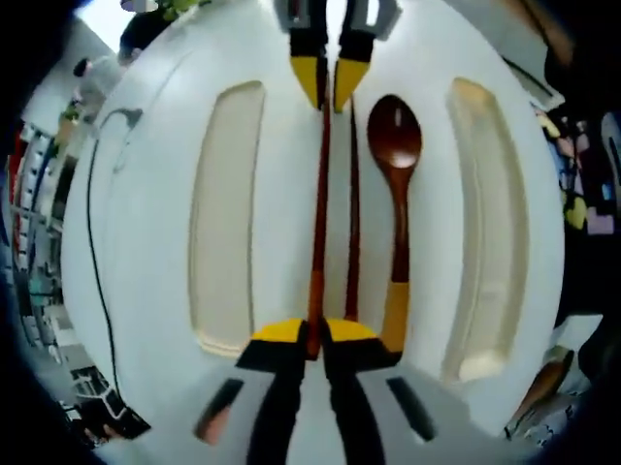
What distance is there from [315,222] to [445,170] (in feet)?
0.332

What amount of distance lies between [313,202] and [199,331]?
0.136 meters

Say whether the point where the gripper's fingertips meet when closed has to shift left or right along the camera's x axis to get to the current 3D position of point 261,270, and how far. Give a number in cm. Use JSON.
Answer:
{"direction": "left", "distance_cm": 3.4}

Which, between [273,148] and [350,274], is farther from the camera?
[273,148]

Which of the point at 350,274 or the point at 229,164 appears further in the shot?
the point at 229,164

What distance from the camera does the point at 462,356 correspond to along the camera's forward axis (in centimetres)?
9.8

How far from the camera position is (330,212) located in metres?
0.128

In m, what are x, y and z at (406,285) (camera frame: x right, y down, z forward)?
(0.052, 0.032, 0.108)

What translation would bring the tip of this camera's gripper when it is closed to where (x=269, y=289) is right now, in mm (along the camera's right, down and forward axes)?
(-29, -12, 3)

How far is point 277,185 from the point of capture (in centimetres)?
13.7

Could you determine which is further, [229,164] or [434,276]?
[229,164]

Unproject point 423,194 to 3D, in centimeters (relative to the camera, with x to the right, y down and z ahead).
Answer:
(7.1, -2.4, 12.1)

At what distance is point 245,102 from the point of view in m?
0.156

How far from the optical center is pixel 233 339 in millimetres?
125

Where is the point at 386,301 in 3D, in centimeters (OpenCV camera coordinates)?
(4.2, 4.3, 11.2)

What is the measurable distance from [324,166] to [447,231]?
93 mm

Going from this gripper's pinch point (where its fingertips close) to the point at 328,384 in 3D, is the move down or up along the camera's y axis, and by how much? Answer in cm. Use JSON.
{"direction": "down", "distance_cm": 5.6}

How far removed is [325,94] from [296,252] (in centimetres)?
12.4

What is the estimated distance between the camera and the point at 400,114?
115mm

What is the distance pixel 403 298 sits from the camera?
10.8 cm

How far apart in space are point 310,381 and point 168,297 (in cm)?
13.8

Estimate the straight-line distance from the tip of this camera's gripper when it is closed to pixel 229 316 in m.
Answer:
0.062

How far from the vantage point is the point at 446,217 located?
11.6 cm

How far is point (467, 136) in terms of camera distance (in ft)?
0.394

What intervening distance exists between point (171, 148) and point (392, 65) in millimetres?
244
